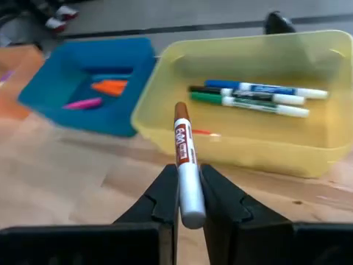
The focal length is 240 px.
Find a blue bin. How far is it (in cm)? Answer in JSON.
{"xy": [67, 110], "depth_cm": 29.5}
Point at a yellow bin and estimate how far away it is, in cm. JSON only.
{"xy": [310, 159], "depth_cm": 18.2}
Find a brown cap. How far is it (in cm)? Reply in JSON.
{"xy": [182, 111], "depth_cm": 16.4}
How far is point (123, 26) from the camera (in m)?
2.221
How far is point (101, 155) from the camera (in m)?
0.320
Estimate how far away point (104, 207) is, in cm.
27.4
